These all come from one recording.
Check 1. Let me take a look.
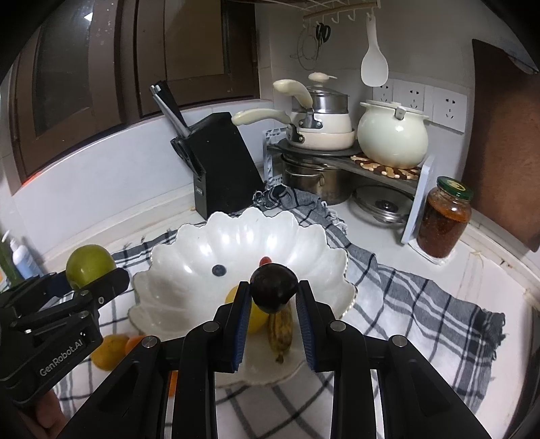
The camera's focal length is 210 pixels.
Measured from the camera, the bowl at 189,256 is 322 millimetres away.
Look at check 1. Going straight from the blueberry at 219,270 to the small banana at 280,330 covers 147 millimetres.
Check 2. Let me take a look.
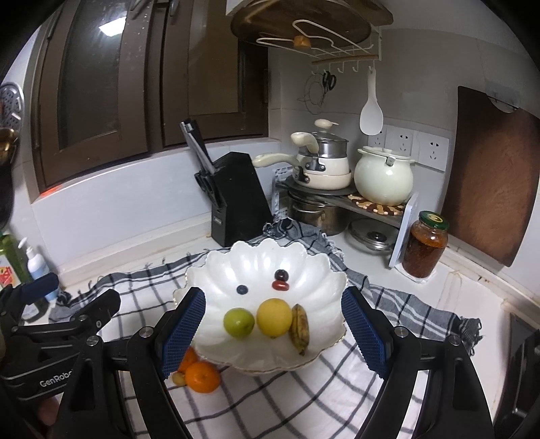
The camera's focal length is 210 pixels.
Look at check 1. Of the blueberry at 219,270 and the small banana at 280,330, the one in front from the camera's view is the small banana.
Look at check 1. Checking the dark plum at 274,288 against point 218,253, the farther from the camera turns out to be point 218,253.
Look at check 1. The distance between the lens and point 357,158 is 398 millimetres.
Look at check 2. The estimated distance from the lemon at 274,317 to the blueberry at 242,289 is 114 millimetres.
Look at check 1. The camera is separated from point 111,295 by 108 millimetres.
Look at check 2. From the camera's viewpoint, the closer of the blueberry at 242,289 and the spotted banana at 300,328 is the spotted banana.
